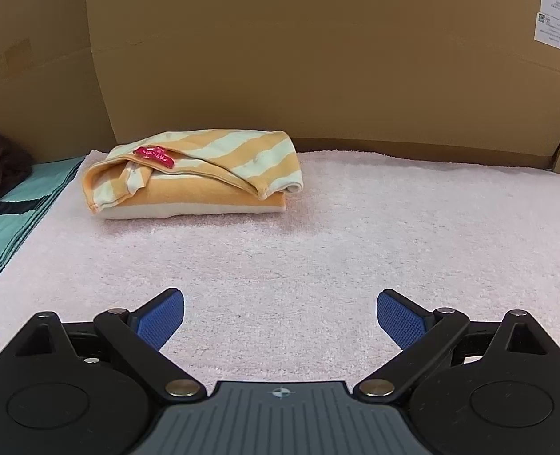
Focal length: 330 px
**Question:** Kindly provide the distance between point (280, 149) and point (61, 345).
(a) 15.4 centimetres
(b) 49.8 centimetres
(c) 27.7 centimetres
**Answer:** (c)

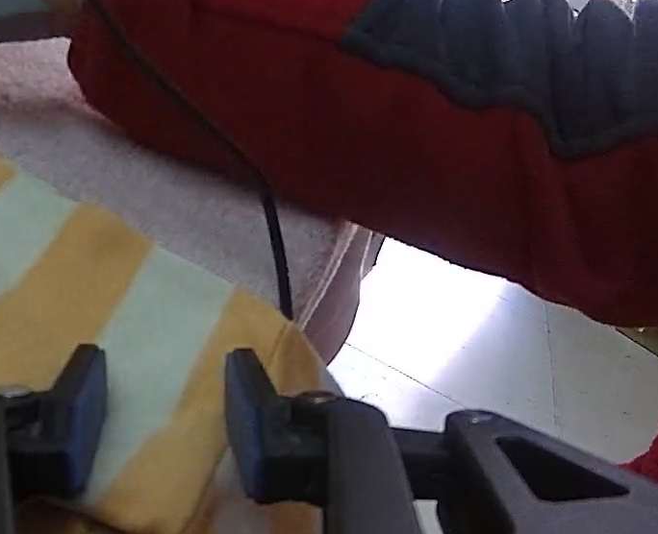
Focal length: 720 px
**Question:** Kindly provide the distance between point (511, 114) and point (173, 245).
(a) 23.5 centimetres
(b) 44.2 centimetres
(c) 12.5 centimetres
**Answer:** (c)

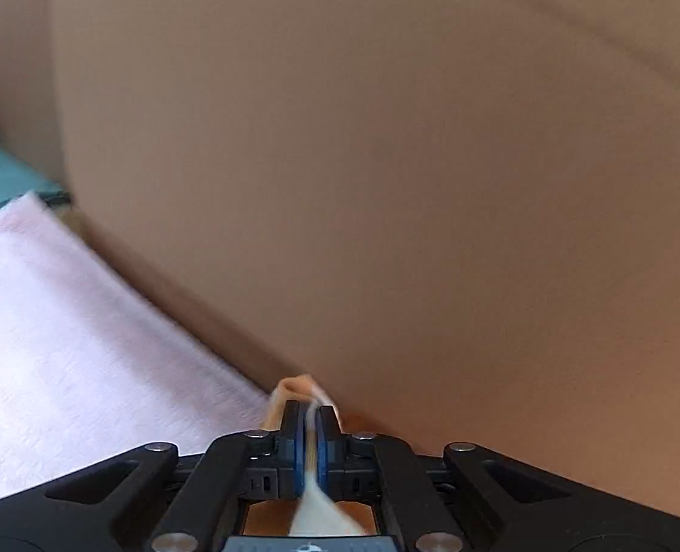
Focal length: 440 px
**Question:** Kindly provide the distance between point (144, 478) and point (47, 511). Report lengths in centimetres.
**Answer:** 2.0 centimetres

